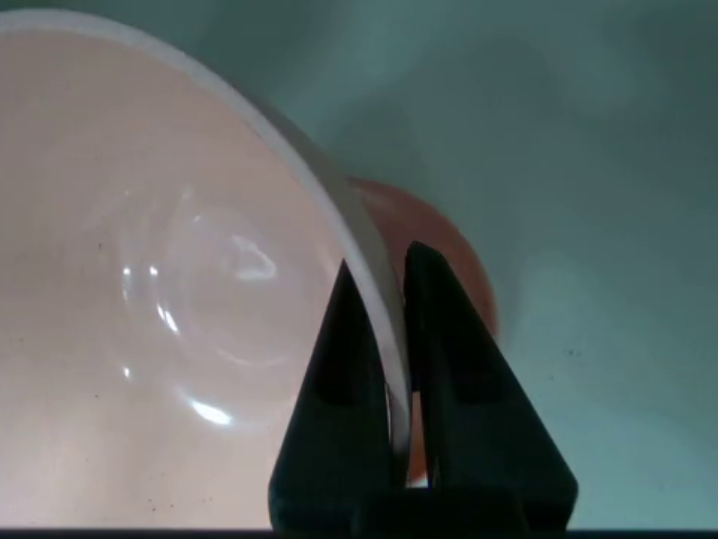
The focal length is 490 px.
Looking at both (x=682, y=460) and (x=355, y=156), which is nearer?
(x=682, y=460)

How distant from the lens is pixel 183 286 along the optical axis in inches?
6.40

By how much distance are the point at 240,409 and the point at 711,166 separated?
0.241 m

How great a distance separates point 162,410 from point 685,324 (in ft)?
0.660

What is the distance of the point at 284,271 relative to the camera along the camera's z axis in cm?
15.0

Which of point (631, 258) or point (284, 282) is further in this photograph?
point (631, 258)

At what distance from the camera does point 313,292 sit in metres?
0.147

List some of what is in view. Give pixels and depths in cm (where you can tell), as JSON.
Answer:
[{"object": "pink bowl", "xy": [138, 285], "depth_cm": 16.5}, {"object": "darker orange-red bowl", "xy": [464, 267]}]

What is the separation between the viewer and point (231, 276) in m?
0.157

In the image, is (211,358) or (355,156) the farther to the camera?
(355,156)

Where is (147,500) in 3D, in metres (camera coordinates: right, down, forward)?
(-0.067, 0.073, 0.152)

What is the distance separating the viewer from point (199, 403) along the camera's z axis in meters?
0.165

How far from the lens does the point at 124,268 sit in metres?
0.164

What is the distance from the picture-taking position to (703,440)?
0.562 ft

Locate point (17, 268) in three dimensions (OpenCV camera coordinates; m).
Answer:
(-0.107, 0.000, 0.151)

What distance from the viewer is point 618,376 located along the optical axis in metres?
0.186

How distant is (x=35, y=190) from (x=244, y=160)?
6.6 centimetres

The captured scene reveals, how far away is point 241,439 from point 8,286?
8.7cm
